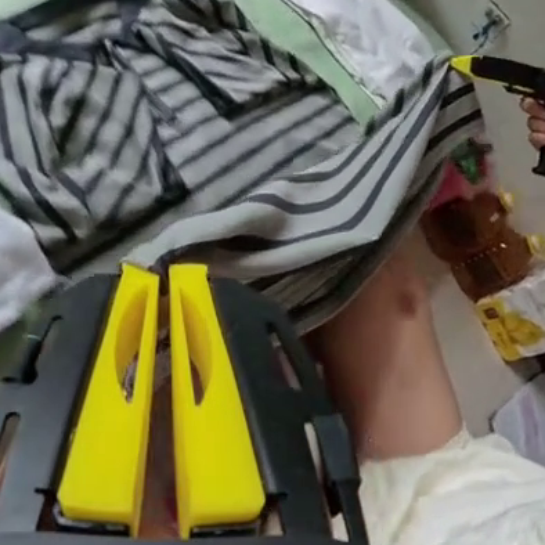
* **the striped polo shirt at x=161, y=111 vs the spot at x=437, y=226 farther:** spot at x=437, y=226
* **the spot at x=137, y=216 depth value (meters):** 0.43
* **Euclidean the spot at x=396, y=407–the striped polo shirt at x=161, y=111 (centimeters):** 51
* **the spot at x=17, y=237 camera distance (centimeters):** 31
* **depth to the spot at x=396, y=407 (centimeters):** 49
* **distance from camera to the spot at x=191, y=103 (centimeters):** 54
